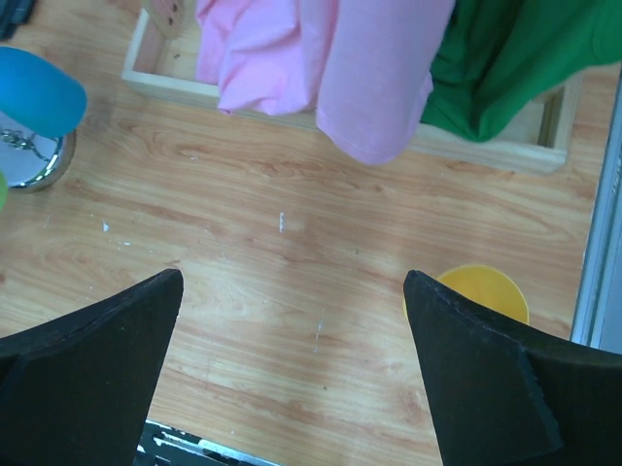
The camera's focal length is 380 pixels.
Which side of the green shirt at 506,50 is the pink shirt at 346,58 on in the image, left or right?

left

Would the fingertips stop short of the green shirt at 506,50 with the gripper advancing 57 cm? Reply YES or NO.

NO

